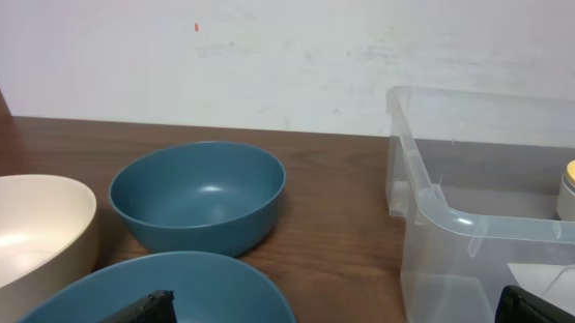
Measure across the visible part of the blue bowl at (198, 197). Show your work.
True span: about 15.5 cm
Edge pixels: (108, 193), (280, 202)
Span in pixels = sqrt((280 - 108)^2 + (202 - 193)^2) = 172 px
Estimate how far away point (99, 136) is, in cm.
55.2
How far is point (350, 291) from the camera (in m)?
0.309
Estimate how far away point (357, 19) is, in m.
0.514
